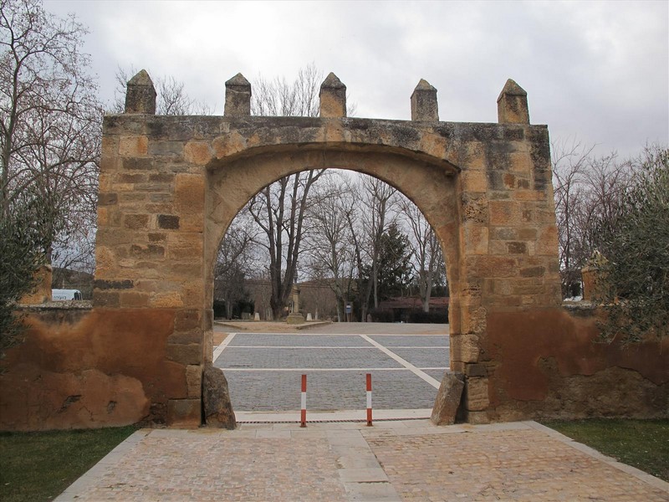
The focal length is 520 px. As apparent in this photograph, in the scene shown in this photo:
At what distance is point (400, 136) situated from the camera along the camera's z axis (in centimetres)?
677

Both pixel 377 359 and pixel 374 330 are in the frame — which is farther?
pixel 374 330

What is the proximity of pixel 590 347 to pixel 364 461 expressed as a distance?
363cm

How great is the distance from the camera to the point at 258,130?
6590 millimetres

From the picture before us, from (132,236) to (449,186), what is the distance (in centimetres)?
427

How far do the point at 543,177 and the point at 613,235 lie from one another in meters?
1.59

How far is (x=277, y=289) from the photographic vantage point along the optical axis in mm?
31141

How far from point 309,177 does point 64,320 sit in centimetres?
2418

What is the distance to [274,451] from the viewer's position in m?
5.44

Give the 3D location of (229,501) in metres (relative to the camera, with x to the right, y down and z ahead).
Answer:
(-0.82, 1.97, 4.05)

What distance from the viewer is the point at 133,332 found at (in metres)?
6.31

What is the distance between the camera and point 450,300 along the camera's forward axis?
7.18 m

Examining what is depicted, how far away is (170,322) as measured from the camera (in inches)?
251

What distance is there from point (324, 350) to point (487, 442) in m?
10.6

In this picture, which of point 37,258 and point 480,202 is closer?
point 37,258

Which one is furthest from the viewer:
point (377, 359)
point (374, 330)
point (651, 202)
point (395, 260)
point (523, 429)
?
point (395, 260)

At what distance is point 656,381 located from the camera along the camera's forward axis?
22.5 ft

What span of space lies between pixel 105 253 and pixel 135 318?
0.90m

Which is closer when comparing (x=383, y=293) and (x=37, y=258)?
(x=37, y=258)

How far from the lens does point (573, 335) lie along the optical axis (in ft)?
22.3

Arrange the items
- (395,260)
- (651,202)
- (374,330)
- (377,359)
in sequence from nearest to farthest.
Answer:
(651,202)
(377,359)
(374,330)
(395,260)

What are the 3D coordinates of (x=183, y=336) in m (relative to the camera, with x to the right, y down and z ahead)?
(-1.86, 1.05, 6.34)

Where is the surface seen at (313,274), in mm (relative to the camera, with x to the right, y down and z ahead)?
(-1636, 1828, 39562)
